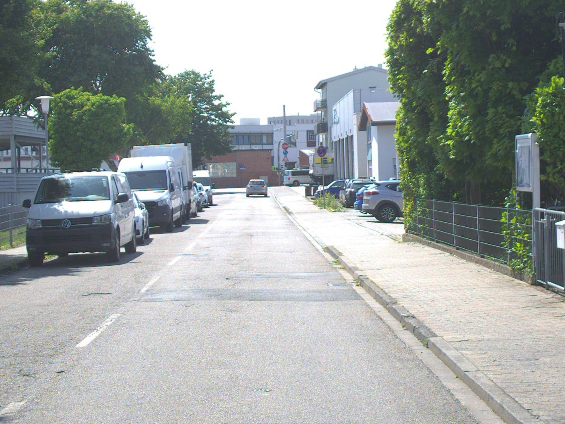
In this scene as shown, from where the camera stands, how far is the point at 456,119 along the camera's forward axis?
2368 centimetres

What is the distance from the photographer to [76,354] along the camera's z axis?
1148cm

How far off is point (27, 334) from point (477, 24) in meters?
9.42

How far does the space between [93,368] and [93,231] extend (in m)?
14.5

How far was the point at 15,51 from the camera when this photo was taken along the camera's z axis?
1011 inches

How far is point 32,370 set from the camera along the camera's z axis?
1057 cm

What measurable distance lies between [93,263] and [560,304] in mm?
13245

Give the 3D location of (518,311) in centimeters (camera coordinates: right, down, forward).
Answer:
(271, 113, 1393)

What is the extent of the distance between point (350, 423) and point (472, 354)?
2.85 metres

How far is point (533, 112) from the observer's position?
19241 millimetres

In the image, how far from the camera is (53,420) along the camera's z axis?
26.6 feet

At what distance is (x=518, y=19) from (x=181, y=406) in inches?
447

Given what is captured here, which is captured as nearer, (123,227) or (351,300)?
(351,300)

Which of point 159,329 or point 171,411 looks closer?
point 171,411

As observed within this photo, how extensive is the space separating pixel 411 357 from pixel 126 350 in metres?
2.72

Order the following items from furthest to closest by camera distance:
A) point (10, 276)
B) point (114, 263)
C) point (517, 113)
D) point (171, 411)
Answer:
point (114, 263) > point (10, 276) > point (517, 113) > point (171, 411)

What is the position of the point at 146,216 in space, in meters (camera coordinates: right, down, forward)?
(-3.67, 0.13, 32.56)

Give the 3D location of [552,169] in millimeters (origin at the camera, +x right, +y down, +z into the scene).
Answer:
(3966, -625, 17754)

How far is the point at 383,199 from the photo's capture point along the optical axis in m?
46.5

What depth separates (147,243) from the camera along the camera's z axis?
29219mm

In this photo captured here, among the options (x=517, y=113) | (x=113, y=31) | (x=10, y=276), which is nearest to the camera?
(x=517, y=113)

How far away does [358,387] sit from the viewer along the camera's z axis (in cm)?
950

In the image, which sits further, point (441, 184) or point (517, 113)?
point (441, 184)
